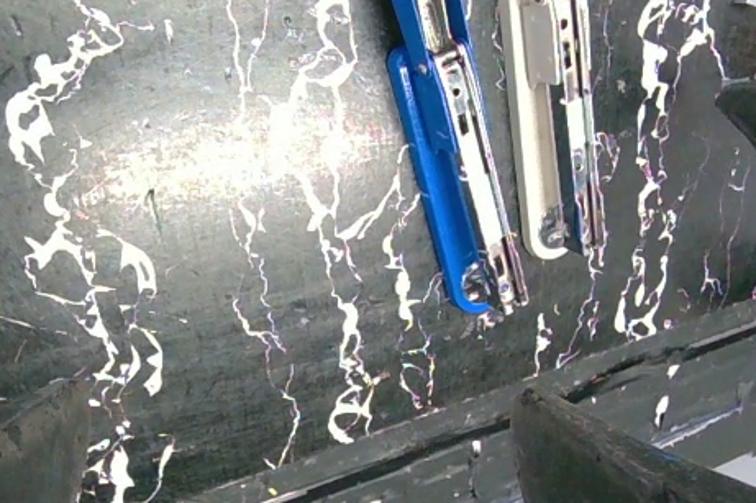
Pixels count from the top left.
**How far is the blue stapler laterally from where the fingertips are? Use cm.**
6 cm right.

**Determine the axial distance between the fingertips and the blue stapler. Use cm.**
Approx. 20 cm.

